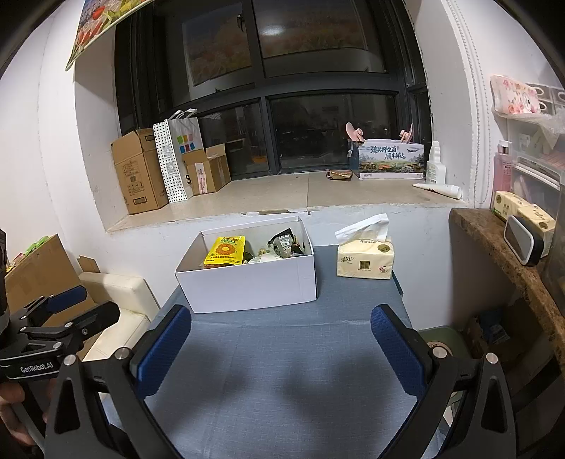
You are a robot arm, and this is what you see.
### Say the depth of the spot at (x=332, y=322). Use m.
The camera is 0.394 metres from the spot at (x=332, y=322).

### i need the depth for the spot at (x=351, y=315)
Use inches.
Maybe 15.8 inches.

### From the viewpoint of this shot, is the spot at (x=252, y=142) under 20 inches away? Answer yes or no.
No.

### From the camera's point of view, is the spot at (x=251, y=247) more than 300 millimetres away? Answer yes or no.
Yes.

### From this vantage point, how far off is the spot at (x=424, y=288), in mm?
Maybe 673 millimetres.

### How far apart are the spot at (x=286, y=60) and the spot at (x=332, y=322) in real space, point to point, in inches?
It comes to 45.1 inches.

